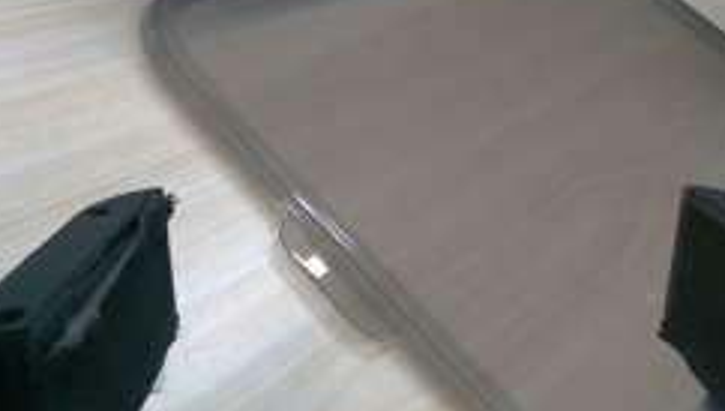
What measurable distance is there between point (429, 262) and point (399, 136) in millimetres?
51

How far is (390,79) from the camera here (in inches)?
9.69

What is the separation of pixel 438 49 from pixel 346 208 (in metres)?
0.102

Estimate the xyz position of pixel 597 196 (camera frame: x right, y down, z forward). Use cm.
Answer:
(9.0, -0.4, 24.8)

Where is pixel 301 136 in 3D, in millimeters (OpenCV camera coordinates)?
(-20, -23, 212)

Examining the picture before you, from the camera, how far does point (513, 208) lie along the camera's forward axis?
0.746 feet

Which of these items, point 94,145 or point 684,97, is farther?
point 684,97

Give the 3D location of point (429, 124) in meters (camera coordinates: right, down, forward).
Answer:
(0.025, -0.030, 0.238)

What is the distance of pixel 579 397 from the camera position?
0.619ft

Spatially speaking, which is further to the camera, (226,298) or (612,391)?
(612,391)

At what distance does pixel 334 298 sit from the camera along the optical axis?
18.0 cm

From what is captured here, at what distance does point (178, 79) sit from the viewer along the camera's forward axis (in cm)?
20.6

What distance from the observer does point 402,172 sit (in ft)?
0.716

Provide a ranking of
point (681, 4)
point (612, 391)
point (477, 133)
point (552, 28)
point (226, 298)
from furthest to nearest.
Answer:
1. point (681, 4)
2. point (552, 28)
3. point (477, 133)
4. point (612, 391)
5. point (226, 298)

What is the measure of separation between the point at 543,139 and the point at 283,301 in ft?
0.444

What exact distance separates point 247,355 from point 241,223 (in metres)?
0.039

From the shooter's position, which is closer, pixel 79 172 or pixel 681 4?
pixel 79 172

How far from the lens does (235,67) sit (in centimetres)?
21.9

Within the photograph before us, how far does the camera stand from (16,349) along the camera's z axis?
0.203 feet

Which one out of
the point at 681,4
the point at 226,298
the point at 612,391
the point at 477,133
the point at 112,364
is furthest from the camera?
the point at 681,4

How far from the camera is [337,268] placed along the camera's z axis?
186 mm

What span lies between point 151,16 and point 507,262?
0.466 ft

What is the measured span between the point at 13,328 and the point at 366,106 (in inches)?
7.08
